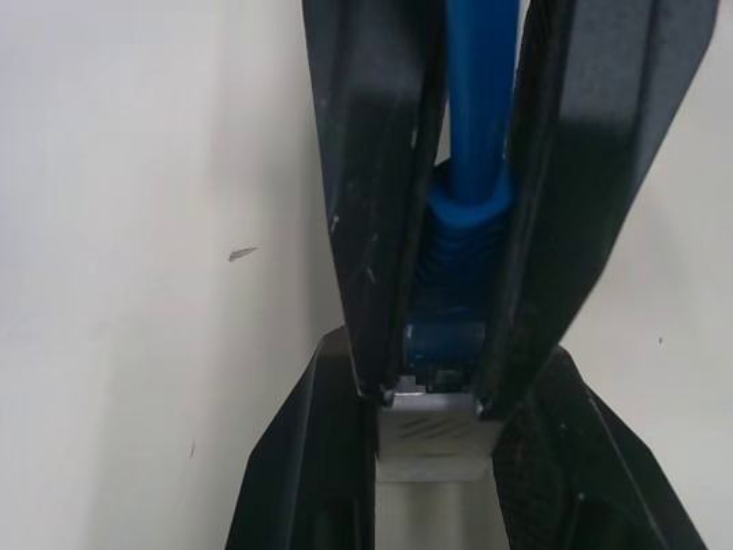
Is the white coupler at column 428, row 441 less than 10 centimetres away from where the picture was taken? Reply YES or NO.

YES.

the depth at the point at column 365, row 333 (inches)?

About 2.4 inches.

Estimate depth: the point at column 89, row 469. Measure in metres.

0.102 metres, roughly.

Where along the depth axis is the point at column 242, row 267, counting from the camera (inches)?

It's roughly 4.9 inches from the lens.

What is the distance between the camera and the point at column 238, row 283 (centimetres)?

About 12.2 centimetres from the camera.

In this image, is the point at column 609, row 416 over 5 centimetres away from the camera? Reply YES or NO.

YES.

